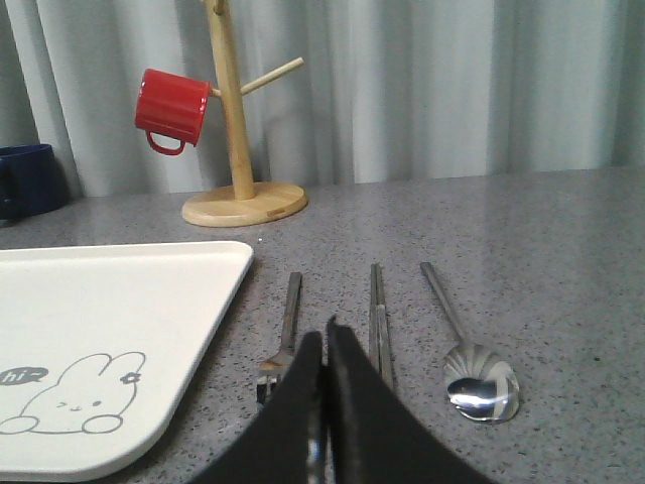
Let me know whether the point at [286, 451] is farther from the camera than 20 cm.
no
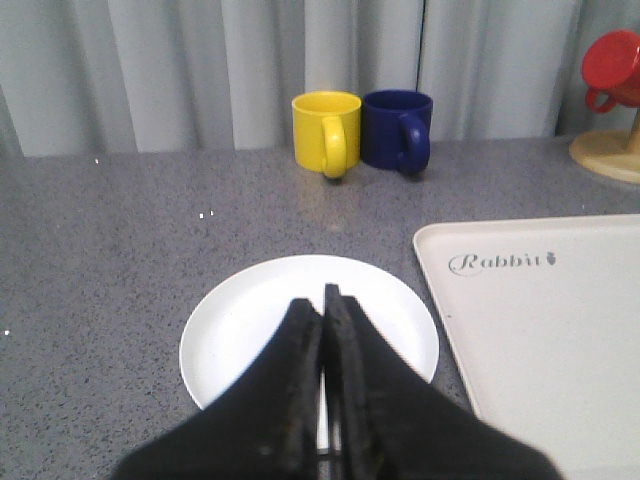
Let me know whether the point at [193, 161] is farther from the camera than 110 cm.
no
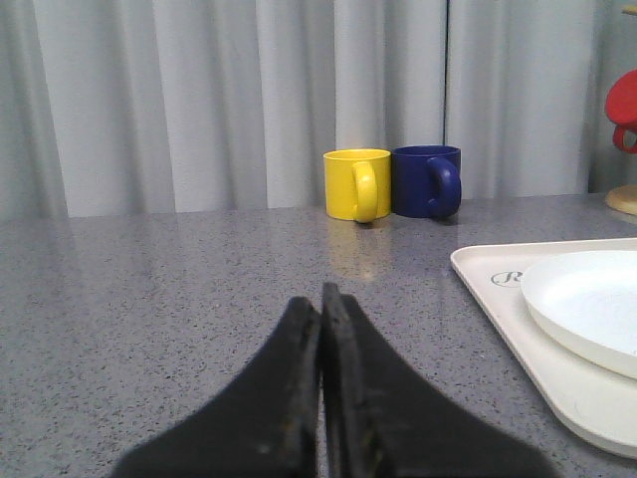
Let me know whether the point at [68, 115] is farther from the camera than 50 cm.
yes
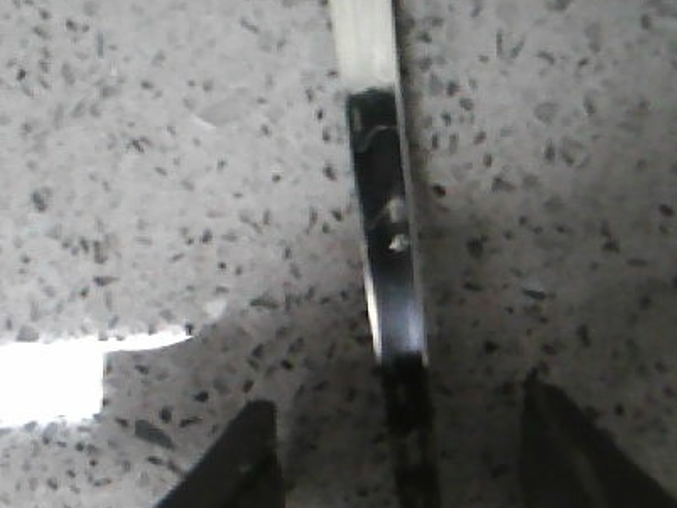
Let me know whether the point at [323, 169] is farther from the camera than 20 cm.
no
